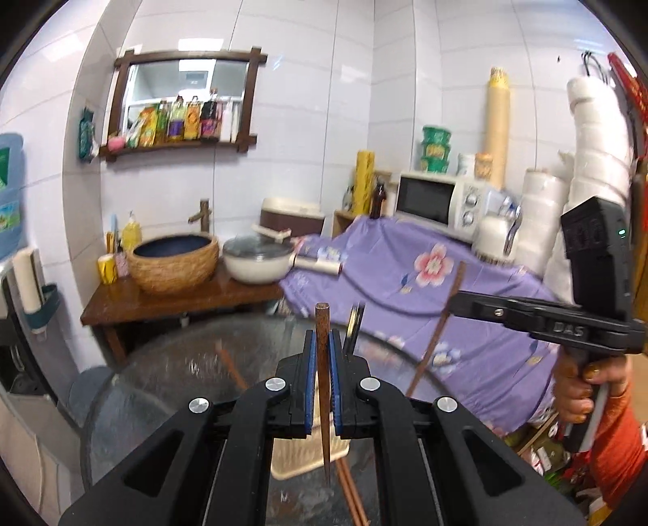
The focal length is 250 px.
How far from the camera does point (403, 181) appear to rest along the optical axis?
109.3 cm

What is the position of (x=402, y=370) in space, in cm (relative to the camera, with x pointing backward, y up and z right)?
(-54.0, -23.3, 18.9)

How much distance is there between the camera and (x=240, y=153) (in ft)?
3.500

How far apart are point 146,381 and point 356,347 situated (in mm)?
522

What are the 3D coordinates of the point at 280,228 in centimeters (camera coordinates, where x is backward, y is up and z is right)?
(-105.9, 18.9, -18.7)

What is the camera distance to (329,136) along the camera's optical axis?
1257mm

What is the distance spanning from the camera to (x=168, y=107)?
0.757 metres

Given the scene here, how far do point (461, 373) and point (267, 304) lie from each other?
2.460 feet

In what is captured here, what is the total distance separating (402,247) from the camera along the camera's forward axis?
1.018m

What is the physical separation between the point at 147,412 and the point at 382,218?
3.851ft

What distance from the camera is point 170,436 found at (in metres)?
0.051

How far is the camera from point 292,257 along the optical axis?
0.927 m

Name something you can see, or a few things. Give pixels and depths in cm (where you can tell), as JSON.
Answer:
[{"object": "brown wooden chopstick", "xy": [323, 389]}, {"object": "round glass table", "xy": [170, 376]}, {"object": "wooden bench", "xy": [170, 300], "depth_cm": 73.7}, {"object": "cream utensil basket", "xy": [300, 457], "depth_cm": 27.2}, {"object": "white pot", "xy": [256, 265], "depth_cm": 84.6}, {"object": "woven basin", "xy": [174, 263], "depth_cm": 70.6}]

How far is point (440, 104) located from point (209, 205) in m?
1.399

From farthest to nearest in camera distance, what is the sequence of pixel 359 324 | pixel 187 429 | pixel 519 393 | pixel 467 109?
pixel 467 109
pixel 519 393
pixel 359 324
pixel 187 429

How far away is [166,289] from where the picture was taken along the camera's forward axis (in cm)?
73.4

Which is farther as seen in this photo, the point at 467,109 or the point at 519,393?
the point at 467,109

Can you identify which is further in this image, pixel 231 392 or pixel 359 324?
pixel 231 392
